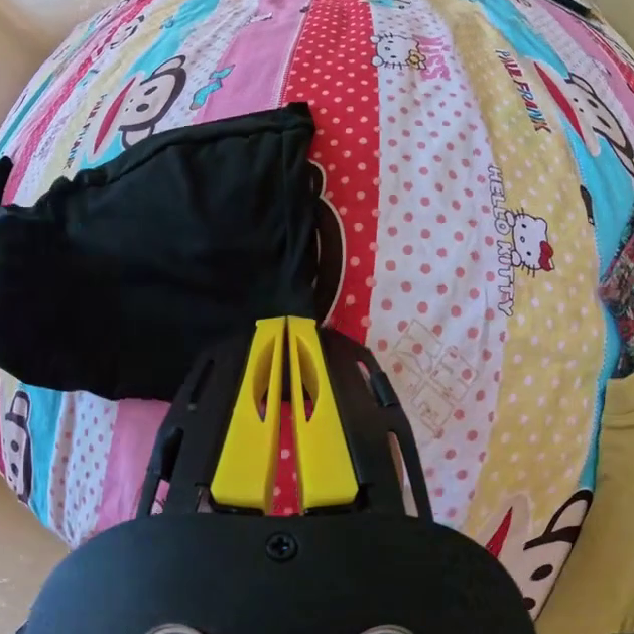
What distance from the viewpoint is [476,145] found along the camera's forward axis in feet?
0.650

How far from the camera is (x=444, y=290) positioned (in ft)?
0.612

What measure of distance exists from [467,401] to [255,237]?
7.32 inches

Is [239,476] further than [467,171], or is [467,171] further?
[467,171]

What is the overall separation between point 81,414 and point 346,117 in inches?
14.81

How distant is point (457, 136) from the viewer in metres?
0.202

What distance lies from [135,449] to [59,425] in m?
0.118

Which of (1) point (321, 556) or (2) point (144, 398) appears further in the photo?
(2) point (144, 398)

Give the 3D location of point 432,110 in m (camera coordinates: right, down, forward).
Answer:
(0.111, -0.187, 0.210)

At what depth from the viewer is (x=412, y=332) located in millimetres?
185

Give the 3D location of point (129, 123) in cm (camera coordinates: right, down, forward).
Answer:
(-24.1, -26.6, 27.4)

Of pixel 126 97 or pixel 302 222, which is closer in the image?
pixel 302 222

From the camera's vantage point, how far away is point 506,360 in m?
0.172

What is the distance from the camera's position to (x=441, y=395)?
0.577ft

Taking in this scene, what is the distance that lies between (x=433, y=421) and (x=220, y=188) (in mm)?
230

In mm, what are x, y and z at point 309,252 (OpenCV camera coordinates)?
(-5, -46, 197)

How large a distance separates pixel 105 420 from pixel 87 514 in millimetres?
109

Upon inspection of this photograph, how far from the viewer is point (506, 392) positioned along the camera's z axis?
0.553 ft

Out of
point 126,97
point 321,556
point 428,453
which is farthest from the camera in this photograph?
point 126,97

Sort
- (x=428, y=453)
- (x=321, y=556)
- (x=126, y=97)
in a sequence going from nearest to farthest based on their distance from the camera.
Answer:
(x=321, y=556) → (x=428, y=453) → (x=126, y=97)

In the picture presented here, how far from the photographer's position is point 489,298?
180 millimetres

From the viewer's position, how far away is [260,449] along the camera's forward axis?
66 millimetres

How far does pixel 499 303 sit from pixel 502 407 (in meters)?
0.071
